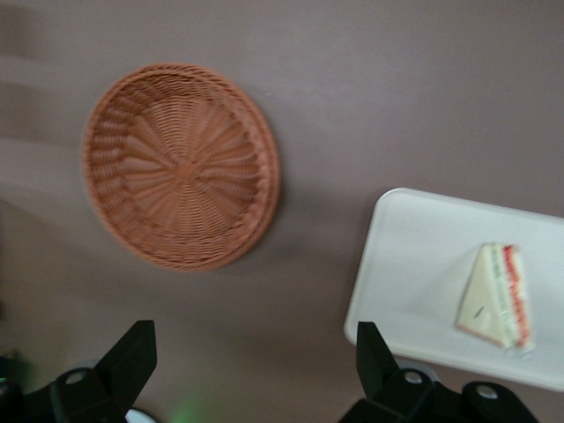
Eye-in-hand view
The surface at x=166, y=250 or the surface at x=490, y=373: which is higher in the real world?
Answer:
surface at x=166, y=250
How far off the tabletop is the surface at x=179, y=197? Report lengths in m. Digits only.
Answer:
0.015
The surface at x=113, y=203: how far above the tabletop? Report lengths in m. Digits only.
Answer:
0.036
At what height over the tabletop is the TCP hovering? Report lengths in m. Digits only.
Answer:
0.370
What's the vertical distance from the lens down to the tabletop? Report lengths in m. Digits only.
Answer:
0.513
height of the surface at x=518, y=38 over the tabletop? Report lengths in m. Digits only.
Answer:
0.000
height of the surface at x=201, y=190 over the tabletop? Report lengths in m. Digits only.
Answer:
0.015
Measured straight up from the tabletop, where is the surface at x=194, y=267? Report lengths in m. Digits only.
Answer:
0.058
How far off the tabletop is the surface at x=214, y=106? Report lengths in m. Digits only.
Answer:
0.017
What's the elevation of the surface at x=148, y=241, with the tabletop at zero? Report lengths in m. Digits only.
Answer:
0.035
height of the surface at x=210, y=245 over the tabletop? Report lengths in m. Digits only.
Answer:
0.029
